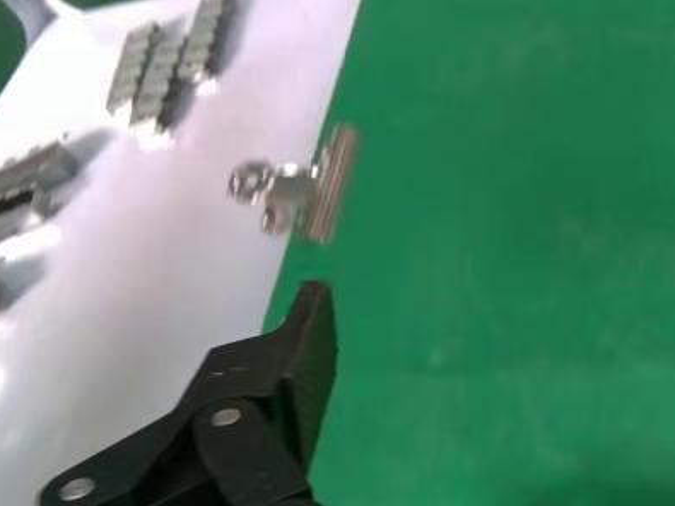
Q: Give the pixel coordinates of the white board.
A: (2, 382)
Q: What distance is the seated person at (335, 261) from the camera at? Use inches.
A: I can't see the seated person here.
